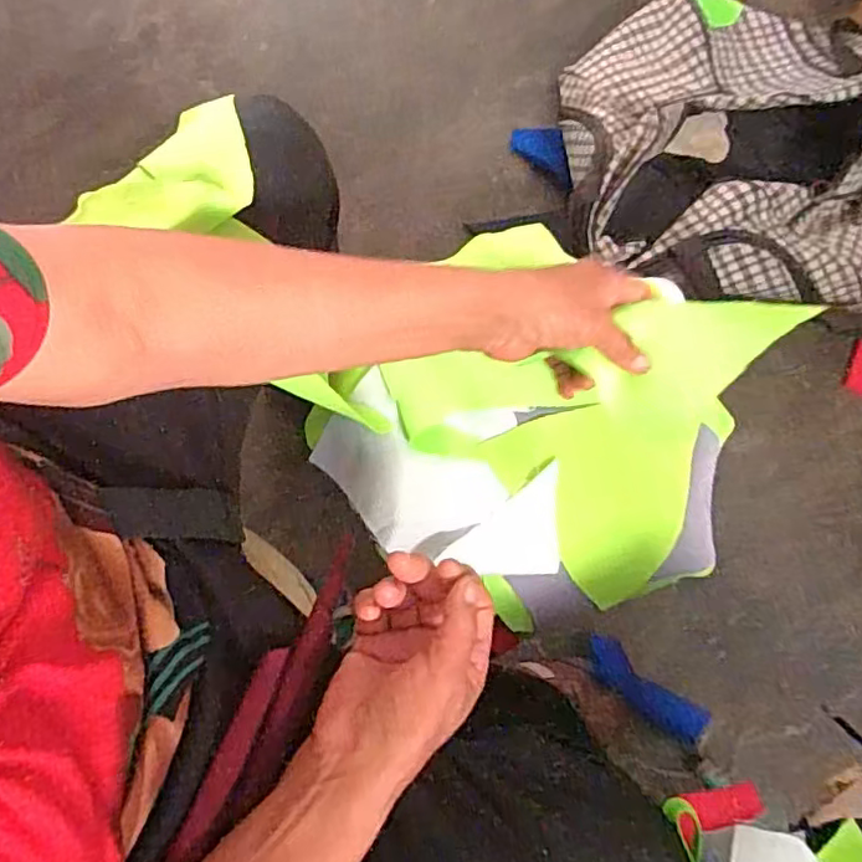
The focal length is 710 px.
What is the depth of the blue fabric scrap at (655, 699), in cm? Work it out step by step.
Edges: (586, 645), (703, 737)
True size: about 16.6 cm
Size in pixels = sqrt((703 - 586)^2 + (737 - 645)^2) = 149 px
Distance from the camera = focal length * true size / size in pixels = 710 * 16.6 / 149 = 79.1 cm
